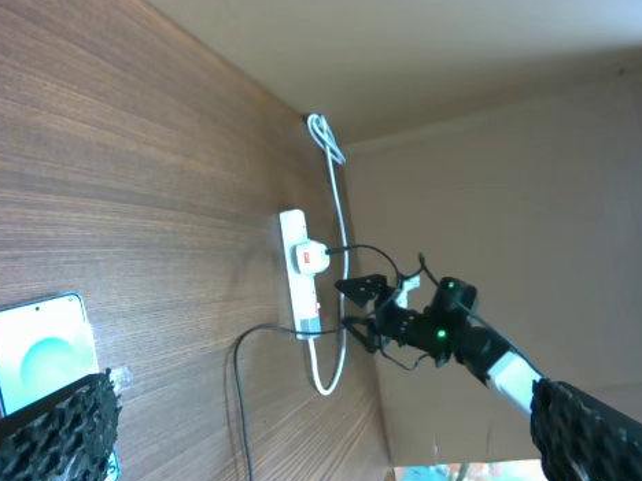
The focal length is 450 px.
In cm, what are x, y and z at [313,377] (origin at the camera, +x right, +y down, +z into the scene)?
(-1.2, 22.0, 71.1)

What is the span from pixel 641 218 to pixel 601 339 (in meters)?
0.264

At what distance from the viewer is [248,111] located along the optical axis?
669 millimetres

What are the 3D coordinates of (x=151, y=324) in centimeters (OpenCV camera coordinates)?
(-15.4, 7.6, 40.7)

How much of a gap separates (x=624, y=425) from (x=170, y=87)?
1.705 ft

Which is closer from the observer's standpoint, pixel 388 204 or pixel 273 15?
pixel 273 15

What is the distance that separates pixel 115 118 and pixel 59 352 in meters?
0.216

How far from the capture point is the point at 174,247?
1.498ft

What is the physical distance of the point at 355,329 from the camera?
2.617ft

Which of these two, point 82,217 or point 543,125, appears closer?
point 82,217

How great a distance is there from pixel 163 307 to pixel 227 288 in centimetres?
11.2

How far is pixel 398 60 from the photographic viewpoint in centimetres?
71.1

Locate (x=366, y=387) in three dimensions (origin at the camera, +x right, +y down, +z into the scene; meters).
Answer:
(0.100, 0.320, 0.964)

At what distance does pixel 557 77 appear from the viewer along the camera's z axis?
86.6 centimetres

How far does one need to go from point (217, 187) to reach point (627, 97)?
86.8 centimetres

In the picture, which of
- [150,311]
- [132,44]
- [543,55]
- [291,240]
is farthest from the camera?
[543,55]

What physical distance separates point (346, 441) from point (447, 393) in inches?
12.83

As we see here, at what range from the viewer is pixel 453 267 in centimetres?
101.1

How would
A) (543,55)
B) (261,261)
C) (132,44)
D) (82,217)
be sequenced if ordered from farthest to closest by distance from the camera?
1. (543,55)
2. (261,261)
3. (132,44)
4. (82,217)

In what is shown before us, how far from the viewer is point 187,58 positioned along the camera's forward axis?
1.765ft

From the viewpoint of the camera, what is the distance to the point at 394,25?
614 mm

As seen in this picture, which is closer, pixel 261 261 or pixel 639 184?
pixel 261 261

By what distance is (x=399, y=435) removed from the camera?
1044mm
